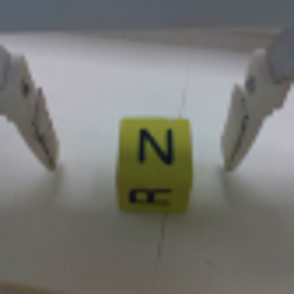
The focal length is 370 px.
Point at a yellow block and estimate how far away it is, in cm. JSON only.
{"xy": [152, 166], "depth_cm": 16.0}
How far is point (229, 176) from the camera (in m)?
0.201
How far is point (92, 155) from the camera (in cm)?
20.9
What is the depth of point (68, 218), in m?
0.186
